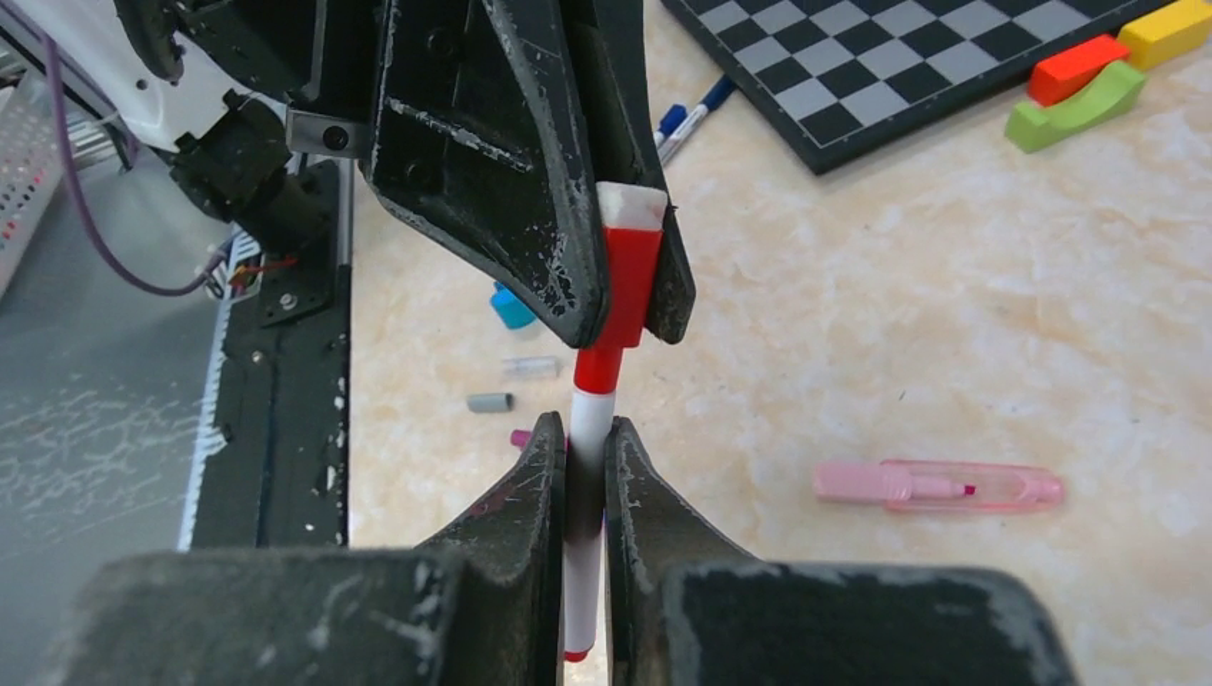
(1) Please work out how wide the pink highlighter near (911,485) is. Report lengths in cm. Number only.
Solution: 2.5
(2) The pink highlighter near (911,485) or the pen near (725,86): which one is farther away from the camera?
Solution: pen
